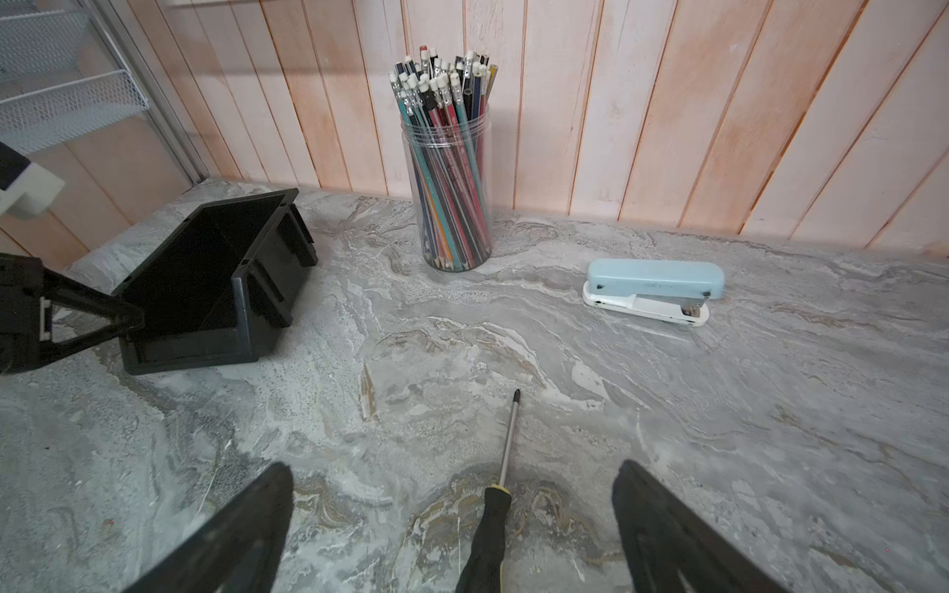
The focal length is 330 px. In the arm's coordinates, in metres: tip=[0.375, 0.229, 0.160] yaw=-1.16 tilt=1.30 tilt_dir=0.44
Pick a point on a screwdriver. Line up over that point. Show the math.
Screwdriver: at (494, 500)
Spot straight below the gripper: (474, 573)
Error right in the image ≈ 0.015 m
Error up in the image ≈ 0.035 m
Image right, in the arm's axes = (cos(yaw), sin(yaw)) = (cos(-1.16), sin(-1.16)) = (0.399, -0.917)
Image up, in the arm's axes = (-sin(yaw), cos(yaw)) = (0.917, 0.399)
Move = error right × image right + error up × image up = 0.015 × (0.399, -0.917) + 0.035 × (0.917, 0.399) = (0.038, 0.000) m
Target = tip + move = (0.375, 0.229) + (0.038, 0.000) = (0.413, 0.229) m
Length of the move = √(0.038² + 0.000²) = 0.038 m
Lined up already (within 0.02 m)? 0.038 ≥ 0.02, so no
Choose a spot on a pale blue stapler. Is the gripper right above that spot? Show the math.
Pale blue stapler: at (652, 290)
Spot straight below the gripper: (474, 573)
Error right in the image ≈ 0.168 m
Error up in the image ≈ 0.176 m
Image right, in the arm's axes = (cos(yaw), sin(yaw)) = (cos(-1.16), sin(-1.16)) = (0.399, -0.917)
Image up, in the arm's axes = (-sin(yaw), cos(yaw)) = (0.917, 0.399)
Move = error right × image right + error up × image up = 0.168 × (0.399, -0.917) + 0.176 × (0.917, 0.399) = (0.228, -0.084) m
Target = tip + move = (0.375, 0.229) + (0.228, -0.084) = (0.603, 0.145) m
Length of the move = √(0.228² + (-0.084)²) = 0.243 m
Lined up (within 0.02 m)? 0.243 ≥ 0.02, so no
